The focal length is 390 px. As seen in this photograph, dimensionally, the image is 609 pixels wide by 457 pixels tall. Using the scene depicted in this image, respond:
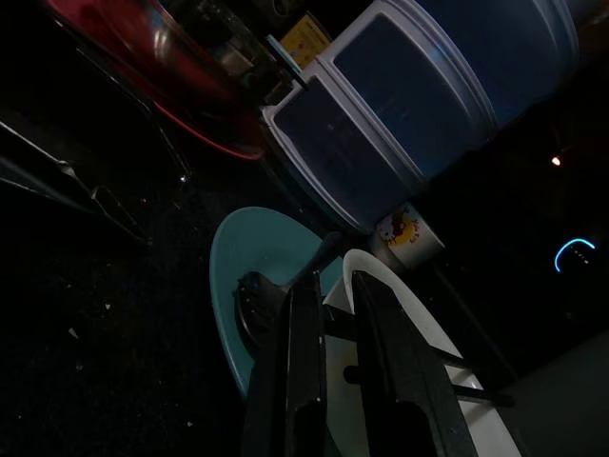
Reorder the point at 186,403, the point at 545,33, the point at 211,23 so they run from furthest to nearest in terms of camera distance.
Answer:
1. the point at 545,33
2. the point at 211,23
3. the point at 186,403

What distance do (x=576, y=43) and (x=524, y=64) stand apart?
5.5 cm

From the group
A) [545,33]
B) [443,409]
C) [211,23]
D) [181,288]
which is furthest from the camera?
[545,33]

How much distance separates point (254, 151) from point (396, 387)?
10.81 inches

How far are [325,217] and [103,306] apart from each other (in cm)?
33.9

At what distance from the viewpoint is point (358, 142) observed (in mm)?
443

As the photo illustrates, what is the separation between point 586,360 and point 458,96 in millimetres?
291

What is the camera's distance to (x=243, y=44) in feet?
0.801

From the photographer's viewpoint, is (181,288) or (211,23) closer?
(181,288)

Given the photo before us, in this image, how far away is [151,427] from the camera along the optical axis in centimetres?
11.8

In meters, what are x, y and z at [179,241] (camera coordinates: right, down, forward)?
(-0.061, 0.011, 0.191)

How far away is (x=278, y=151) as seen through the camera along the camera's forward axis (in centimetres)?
47.0

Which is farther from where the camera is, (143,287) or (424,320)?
(424,320)

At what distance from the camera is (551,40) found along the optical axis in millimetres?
398

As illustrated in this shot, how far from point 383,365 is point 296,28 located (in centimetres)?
68.2

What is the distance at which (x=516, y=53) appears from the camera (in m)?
0.449

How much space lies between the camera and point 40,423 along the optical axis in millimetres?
97

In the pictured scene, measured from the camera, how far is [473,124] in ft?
1.418

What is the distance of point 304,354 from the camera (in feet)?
0.248

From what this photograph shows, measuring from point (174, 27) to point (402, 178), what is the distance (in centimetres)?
30.7

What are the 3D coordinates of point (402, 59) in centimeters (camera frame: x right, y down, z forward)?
(11.3, -17.8, 42.5)

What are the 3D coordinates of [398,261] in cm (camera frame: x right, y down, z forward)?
(12.8, 5.6, 50.7)

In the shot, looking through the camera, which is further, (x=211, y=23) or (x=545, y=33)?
(x=545, y=33)
